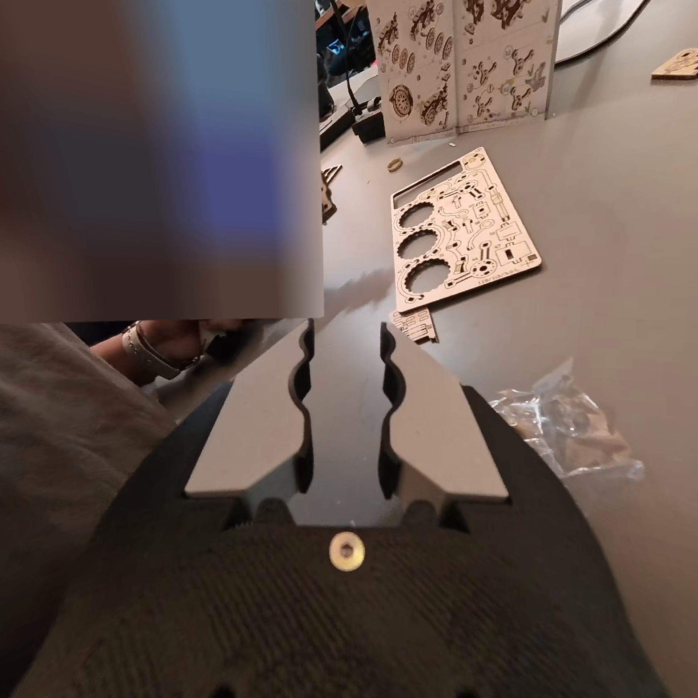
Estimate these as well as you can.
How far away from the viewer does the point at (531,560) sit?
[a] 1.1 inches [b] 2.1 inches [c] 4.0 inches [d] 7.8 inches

b

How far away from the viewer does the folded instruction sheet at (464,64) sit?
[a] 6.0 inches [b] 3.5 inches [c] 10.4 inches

c

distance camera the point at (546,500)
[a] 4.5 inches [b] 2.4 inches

b

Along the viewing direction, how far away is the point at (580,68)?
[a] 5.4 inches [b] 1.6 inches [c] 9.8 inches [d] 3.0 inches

c

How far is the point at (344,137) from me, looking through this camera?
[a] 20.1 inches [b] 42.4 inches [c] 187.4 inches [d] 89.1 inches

a

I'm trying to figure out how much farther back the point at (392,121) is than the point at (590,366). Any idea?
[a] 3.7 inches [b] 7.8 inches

b

